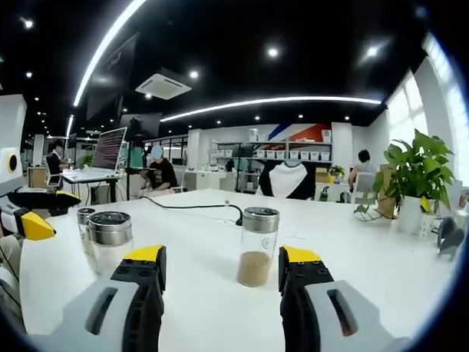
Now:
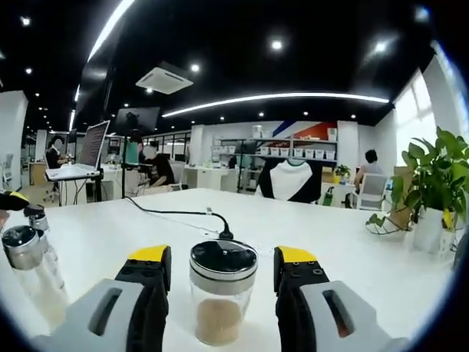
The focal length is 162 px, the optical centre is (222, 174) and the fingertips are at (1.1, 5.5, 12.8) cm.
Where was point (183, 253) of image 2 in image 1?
[205, 241]
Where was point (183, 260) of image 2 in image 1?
[206, 247]
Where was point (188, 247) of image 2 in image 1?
[210, 235]
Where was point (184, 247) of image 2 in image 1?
[206, 235]
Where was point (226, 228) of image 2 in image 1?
[241, 216]
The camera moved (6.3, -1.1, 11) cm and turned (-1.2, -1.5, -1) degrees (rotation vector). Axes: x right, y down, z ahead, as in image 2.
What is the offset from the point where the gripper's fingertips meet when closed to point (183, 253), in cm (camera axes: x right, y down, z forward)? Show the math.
Match in image 1: (205, 241)
Lens distortion: too large to triangulate
Estimated depth ≈ 30.5 cm
Right of the camera ≈ -8.3 cm
Down from the camera ≈ 16.4 cm
From the fingertips = (right, down, depth) − fingertips = (-8.3, 16.4, 30.5) − (1.1, 5.5, 12.8) = (-9.4, 10.9, 17.7) cm
Would the fingertips close on that exact spot? no
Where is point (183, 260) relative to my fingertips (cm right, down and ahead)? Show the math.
Match in image 1: (206, 247)
Lens distortion: too large to triangulate
Estimated depth ≈ 27.9 cm
Right of the camera ≈ -7.6 cm
Down from the camera ≈ 16.6 cm
From the fingertips = (right, down, depth) − fingertips = (-7.6, 16.6, 27.9) − (1.1, 5.5, 12.8) = (-8.7, 11.1, 15.1) cm
Would the fingertips close on that exact spot? no
